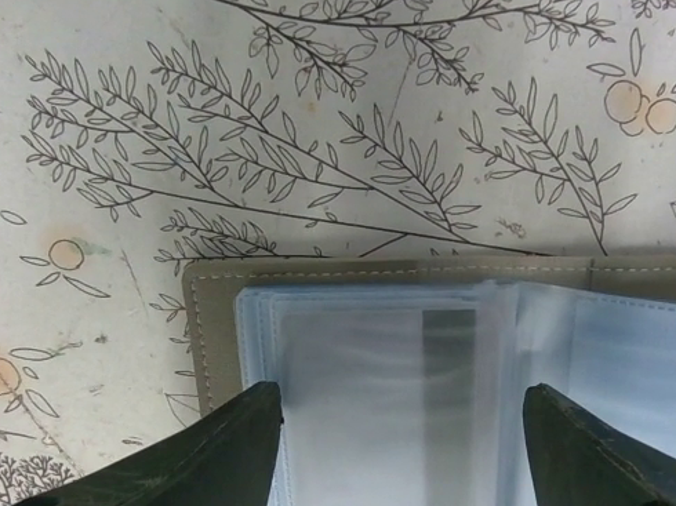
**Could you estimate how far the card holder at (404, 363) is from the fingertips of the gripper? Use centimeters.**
0.9 cm.

